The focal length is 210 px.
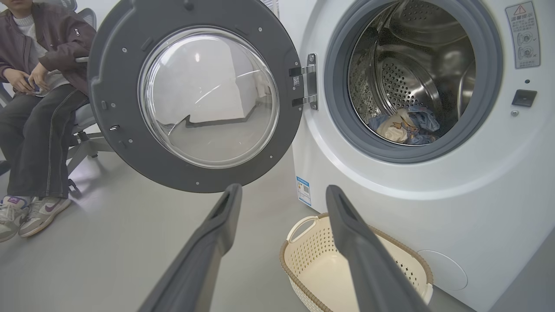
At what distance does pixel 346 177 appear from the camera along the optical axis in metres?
0.550

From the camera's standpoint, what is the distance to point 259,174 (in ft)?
1.889

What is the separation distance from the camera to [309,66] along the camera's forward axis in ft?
1.638

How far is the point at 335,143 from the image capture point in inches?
21.85

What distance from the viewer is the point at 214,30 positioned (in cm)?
39.0

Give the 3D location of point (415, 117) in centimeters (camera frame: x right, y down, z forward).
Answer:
(36.6, -10.0, 55.9)

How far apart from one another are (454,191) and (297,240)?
1.075 feet

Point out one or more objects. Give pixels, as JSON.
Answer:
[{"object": "person", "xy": [39, 86]}]

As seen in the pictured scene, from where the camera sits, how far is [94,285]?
1.982 feet

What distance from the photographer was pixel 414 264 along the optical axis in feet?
1.396

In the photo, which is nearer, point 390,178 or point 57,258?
point 390,178

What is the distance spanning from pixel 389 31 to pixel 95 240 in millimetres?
1219

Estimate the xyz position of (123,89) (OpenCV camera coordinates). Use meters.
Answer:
(-0.276, -0.118, 0.378)

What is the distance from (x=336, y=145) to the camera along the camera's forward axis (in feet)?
1.821

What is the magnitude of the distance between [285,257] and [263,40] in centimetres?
46.5

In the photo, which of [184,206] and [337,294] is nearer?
[337,294]

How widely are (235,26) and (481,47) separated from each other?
391 millimetres
